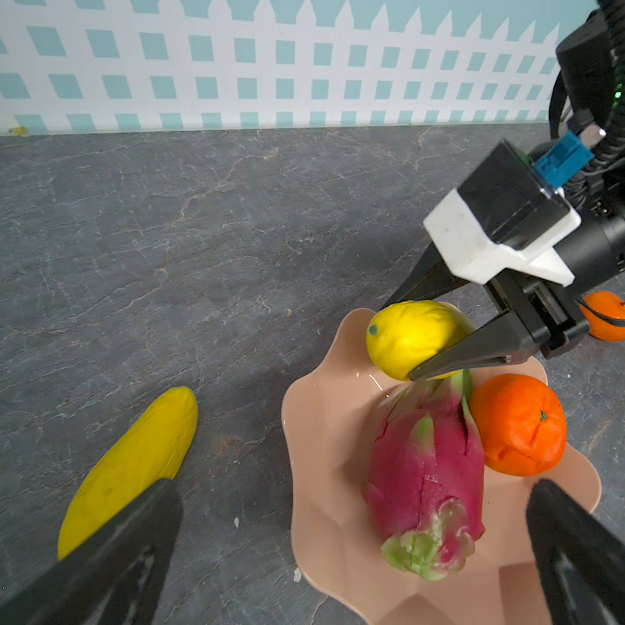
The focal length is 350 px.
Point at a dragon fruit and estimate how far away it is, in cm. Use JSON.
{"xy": [423, 489], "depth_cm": 22.7}
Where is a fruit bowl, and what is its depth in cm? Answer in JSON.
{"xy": [329, 426], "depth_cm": 30.1}
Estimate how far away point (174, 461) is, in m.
0.266
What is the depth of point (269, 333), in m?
0.371
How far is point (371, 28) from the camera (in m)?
0.548
